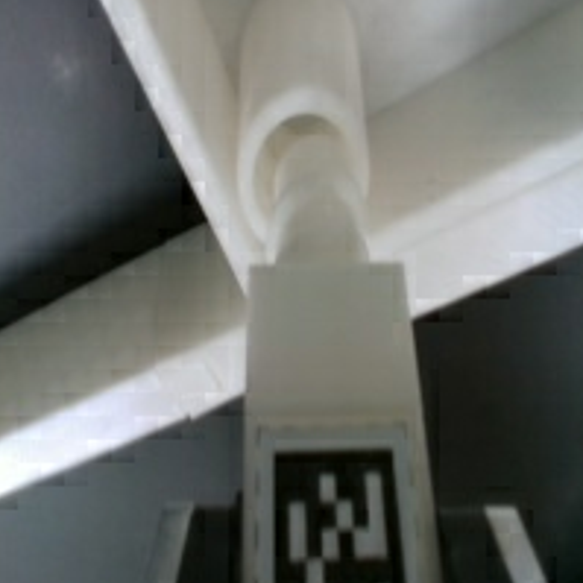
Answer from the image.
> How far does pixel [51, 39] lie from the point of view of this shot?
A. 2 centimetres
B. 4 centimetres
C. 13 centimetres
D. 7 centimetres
C
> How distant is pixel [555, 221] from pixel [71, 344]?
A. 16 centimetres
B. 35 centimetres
A
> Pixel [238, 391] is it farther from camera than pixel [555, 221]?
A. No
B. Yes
B
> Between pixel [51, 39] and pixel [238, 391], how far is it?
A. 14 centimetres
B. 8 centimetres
B
